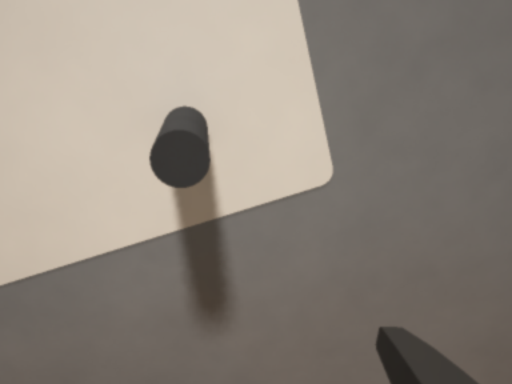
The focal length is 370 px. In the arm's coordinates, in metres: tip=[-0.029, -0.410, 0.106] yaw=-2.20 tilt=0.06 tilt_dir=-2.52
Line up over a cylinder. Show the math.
Cylinder: pixel (182, 148)
Going straight down, the gripper lands at: (192, 158)
Error right in the picture ~ -0.004 m
Error up in the picture ~ 0.026 m
Picture right, in the arm's axes = (cos(yaw), sin(yaw)) = (cos(-2.20), sin(-2.20)) = (-0.589, -0.808)
Picture up, in the arm's axes = (-sin(yaw), cos(yaw)) = (0.808, -0.589)
Move = error right * picture right + error up * picture up = -0.004 * (-0.589, -0.808) + 0.026 * (0.808, -0.589) = (0.023, -0.012) m
Target = tip + move = (-0.029, -0.410) + (0.023, -0.012) = (-0.006, -0.422) m
Length of the move = sqrt(0.023**2 + (-0.012)**2) = 0.026 m
Lined up before the move (within 0.02 m)? 0.026 >= 0.02, so no
